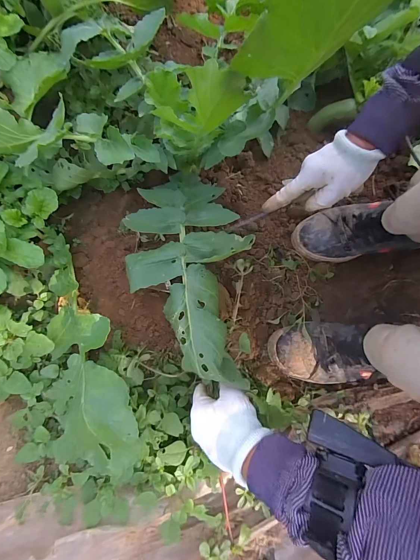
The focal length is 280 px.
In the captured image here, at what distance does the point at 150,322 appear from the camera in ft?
1.531

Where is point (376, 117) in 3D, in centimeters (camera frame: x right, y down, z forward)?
(17.8, -17.7, 30.9)

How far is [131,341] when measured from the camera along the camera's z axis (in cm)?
43.4

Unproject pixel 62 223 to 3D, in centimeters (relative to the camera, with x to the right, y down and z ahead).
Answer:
(-26.7, -10.5, 48.8)

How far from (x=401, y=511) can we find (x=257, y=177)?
1.505 feet

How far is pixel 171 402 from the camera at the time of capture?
0.417 metres

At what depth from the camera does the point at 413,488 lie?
0.229 meters

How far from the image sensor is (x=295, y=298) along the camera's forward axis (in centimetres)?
44.8

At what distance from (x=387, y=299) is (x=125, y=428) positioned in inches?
16.56

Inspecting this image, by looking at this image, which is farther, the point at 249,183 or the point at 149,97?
the point at 249,183

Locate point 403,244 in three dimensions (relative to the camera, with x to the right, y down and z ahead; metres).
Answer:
(0.271, -0.054, 0.421)

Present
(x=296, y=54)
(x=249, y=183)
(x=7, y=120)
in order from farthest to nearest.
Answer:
(x=249, y=183), (x=7, y=120), (x=296, y=54)

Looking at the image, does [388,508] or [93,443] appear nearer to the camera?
[388,508]

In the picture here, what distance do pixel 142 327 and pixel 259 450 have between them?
0.253 meters

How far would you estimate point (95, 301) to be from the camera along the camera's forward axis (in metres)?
0.451

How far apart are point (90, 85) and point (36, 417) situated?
0.500 meters

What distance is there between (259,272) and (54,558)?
1.458 feet

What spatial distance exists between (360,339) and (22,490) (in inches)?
20.11

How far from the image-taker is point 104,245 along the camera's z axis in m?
0.479

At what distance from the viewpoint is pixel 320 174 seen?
1.105 ft

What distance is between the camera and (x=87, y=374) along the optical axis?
1.161ft

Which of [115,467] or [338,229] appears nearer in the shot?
[115,467]

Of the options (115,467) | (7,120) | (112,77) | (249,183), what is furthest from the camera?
(249,183)
